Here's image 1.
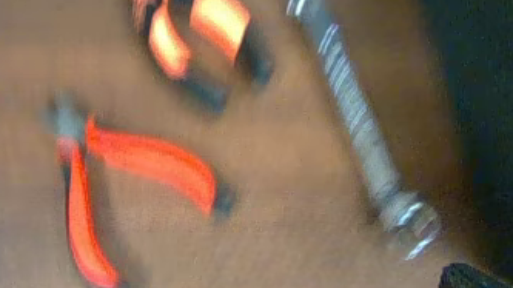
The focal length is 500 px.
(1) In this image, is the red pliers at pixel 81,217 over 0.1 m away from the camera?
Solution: yep
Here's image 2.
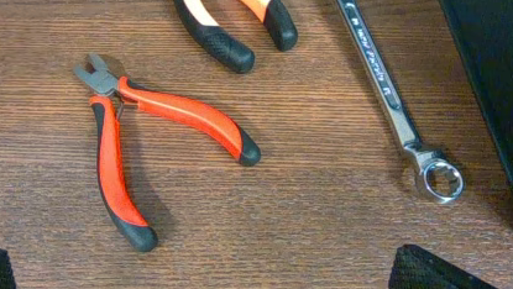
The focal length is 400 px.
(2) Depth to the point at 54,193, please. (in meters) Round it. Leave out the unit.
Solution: 0.18
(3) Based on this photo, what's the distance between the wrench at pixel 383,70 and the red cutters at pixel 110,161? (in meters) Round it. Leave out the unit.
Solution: 0.15
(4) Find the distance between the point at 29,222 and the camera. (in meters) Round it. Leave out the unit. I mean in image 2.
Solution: 0.18
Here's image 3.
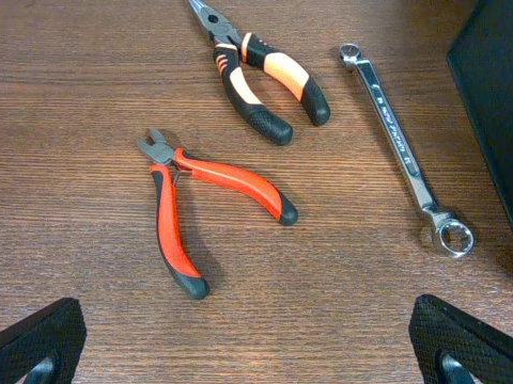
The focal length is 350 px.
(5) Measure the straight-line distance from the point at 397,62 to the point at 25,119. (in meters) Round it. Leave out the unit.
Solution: 0.27
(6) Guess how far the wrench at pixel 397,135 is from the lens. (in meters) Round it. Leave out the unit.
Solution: 0.22
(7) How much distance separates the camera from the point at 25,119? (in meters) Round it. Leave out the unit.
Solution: 0.23
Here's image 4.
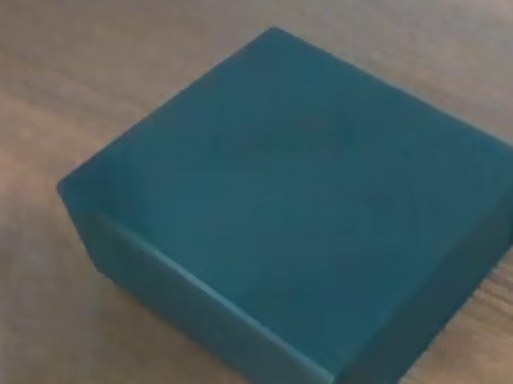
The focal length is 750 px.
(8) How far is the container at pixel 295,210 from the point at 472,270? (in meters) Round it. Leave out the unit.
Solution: 0.11
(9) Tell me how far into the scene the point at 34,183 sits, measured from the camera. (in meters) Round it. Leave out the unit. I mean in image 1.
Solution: 0.24
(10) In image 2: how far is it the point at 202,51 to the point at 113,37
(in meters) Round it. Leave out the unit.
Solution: 0.05
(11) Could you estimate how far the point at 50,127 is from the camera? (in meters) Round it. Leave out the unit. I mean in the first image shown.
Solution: 0.25
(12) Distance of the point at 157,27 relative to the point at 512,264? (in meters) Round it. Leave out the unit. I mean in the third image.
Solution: 0.29
